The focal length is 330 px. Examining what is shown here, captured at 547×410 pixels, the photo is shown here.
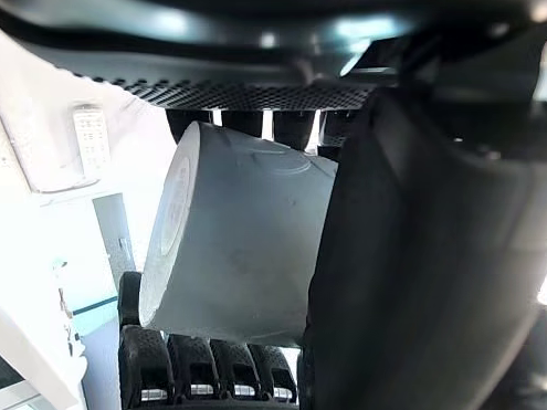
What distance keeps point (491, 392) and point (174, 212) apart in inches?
3.37

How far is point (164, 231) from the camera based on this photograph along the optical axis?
4.29 inches

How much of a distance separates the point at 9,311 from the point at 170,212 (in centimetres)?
44.7

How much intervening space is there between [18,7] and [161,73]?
0.021 m

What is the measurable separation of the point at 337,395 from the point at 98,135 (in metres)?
0.994

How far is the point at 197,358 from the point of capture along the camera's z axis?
15.3cm

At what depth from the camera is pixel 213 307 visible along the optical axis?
94 mm

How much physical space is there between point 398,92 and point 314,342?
5.0cm

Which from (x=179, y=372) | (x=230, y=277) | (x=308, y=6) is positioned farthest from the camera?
(x=179, y=372)

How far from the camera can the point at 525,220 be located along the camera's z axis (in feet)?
0.146

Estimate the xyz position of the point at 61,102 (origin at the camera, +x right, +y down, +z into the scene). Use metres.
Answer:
(-0.528, -0.256, 0.805)

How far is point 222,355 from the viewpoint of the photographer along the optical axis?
16.0 cm

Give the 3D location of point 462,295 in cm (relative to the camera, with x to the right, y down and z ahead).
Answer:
(2.7, 1.3, 4.9)

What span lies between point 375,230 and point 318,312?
24 mm

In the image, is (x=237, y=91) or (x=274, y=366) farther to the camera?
(x=274, y=366)

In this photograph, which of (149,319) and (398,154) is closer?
(398,154)

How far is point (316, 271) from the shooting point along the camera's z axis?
0.072m

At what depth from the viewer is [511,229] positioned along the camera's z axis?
0.045 metres

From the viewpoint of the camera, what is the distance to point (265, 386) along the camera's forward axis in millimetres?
159

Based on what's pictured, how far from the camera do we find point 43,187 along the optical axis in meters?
0.938

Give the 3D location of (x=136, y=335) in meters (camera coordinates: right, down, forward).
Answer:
(-0.066, 0.062, 0.157)

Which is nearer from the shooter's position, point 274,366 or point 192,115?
point 192,115

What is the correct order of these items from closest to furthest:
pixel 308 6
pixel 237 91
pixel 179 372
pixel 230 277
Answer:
1. pixel 308 6
2. pixel 237 91
3. pixel 230 277
4. pixel 179 372
